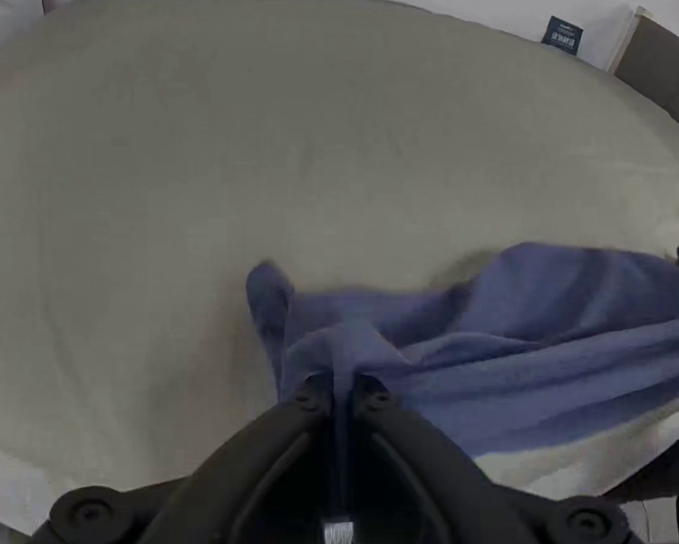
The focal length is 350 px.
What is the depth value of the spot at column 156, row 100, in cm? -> Approximately 33.7cm
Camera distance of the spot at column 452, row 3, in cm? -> Approximately 86.7cm
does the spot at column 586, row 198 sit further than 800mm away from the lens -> No
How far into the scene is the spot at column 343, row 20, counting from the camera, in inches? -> Approximately 24.3in
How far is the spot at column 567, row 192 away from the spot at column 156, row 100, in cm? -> Approximately 50.6cm
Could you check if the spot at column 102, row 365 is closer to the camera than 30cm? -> Yes
